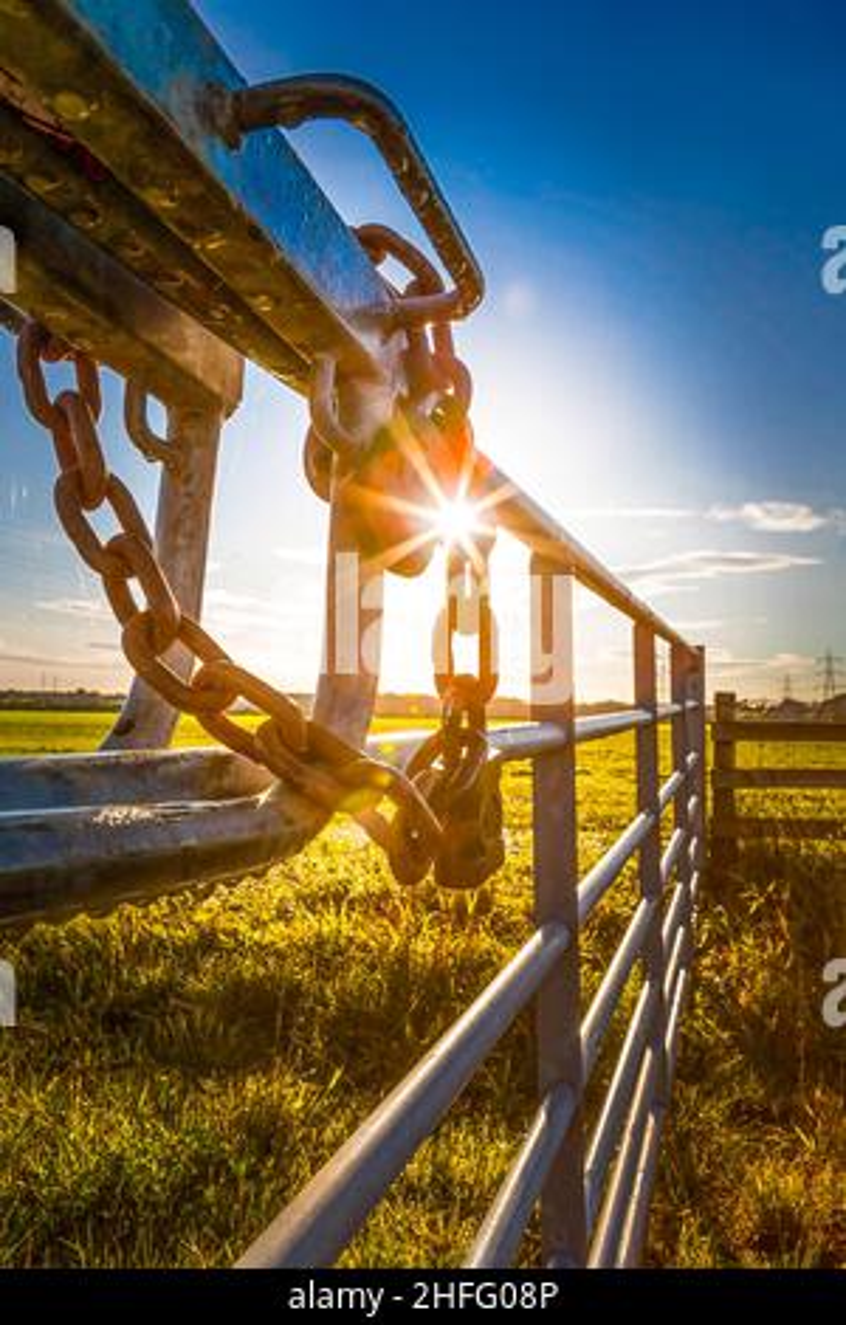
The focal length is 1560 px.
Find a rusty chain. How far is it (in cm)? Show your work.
Position in the image: (384, 537)
Endpoints: (29, 322), (480, 880)
Size in the image = √((480 - 29)² + (880 - 322)²) = 717 px
Actual size ≈ 26.0 cm
Distance = focal length · actual size / size in the image = 1560 · 26.0 / 717 = 56.6 cm
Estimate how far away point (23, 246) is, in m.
0.486
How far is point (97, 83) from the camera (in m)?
0.418
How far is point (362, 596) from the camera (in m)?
0.566
